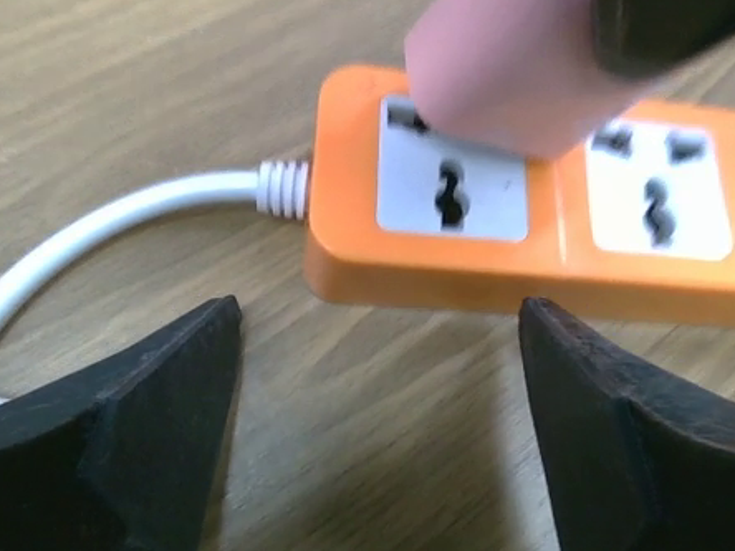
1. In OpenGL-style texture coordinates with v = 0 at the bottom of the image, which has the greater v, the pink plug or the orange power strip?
the pink plug
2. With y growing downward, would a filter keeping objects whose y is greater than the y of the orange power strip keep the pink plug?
no
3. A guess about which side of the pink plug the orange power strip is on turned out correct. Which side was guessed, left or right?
right
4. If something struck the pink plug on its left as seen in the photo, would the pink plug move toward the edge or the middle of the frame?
the edge
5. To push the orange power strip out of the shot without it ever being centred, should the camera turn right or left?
left
